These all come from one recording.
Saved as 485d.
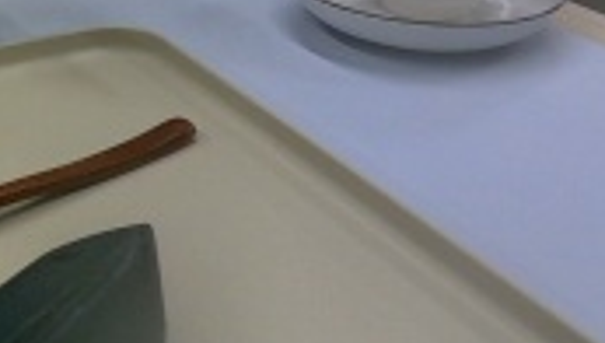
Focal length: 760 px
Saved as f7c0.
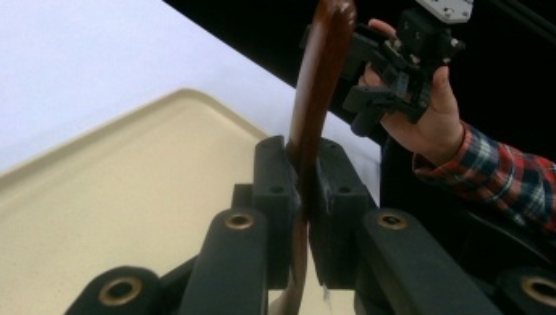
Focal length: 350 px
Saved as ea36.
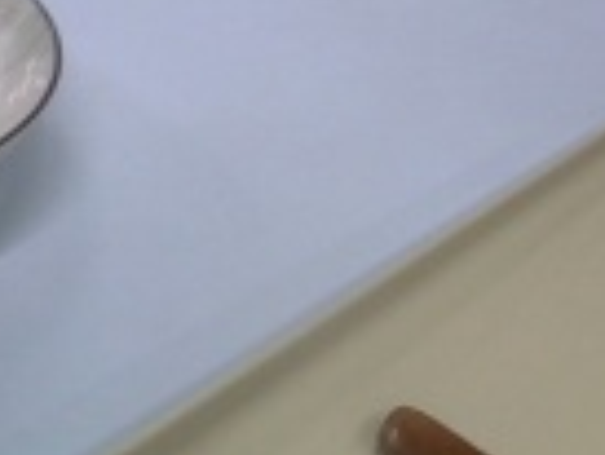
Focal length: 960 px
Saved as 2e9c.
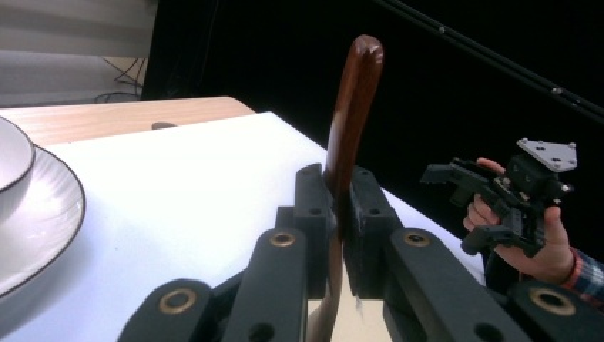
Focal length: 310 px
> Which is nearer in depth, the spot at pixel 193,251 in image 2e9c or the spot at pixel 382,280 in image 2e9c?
the spot at pixel 382,280 in image 2e9c
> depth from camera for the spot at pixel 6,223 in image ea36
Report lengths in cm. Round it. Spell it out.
twenty-seven centimetres
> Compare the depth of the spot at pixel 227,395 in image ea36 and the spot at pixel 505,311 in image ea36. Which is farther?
the spot at pixel 505,311 in image ea36
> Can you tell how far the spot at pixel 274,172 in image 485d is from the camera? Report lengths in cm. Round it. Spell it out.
thirty-three centimetres
